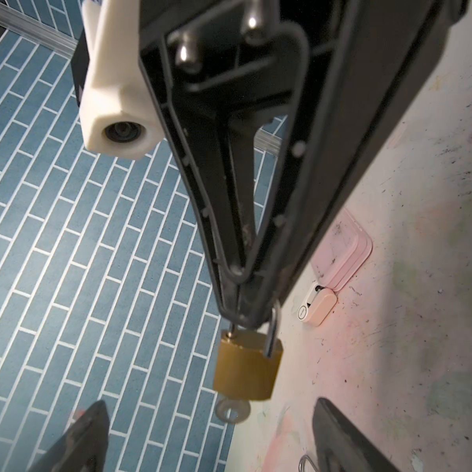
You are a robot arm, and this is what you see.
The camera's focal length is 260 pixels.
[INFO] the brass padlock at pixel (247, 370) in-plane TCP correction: Right: 1cm and up: 2cm
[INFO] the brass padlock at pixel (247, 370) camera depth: 8cm
